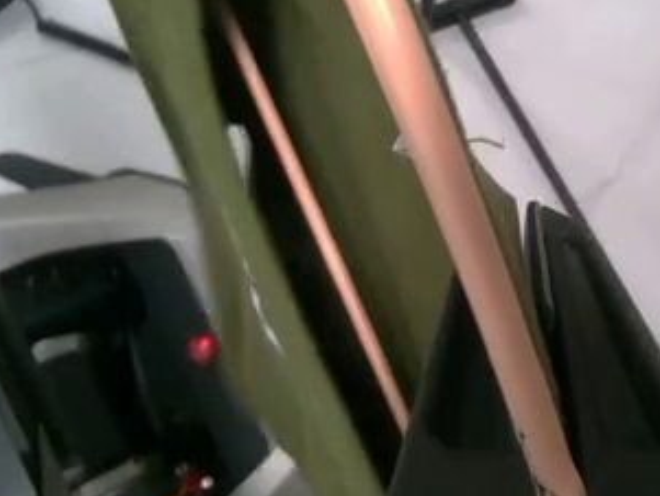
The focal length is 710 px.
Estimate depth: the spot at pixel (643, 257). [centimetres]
112.5 cm.

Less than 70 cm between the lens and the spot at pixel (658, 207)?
No.

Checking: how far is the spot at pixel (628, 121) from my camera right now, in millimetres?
1195 mm.

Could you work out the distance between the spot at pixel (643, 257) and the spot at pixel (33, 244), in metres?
0.891 m.

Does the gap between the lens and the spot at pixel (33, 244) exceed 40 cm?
Yes.

